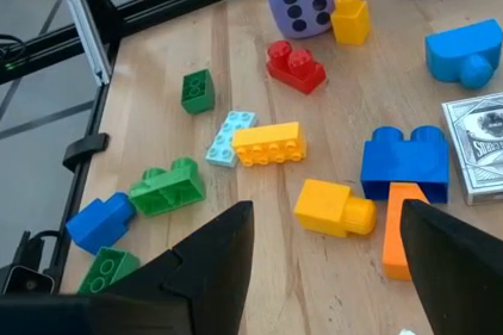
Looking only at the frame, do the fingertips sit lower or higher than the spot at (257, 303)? In the frame, the fingertips appear higher than the spot at (257, 303).
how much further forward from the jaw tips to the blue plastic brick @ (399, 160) 17.7 centimetres in the pointing direction.
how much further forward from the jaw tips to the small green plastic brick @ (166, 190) 22.4 centimetres in the pointing direction.
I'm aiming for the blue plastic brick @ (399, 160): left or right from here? Right, I think.
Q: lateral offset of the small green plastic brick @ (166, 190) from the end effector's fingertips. From here, 12.5 centimetres left.
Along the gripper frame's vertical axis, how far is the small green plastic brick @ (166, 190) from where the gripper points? Go 10.5 centimetres down.
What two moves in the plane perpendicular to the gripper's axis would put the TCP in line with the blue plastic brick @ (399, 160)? Move 7.4 centimetres right and 5.6 centimetres down.
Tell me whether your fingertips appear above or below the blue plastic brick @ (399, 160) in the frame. The fingertips appear below the blue plastic brick @ (399, 160) in the frame.
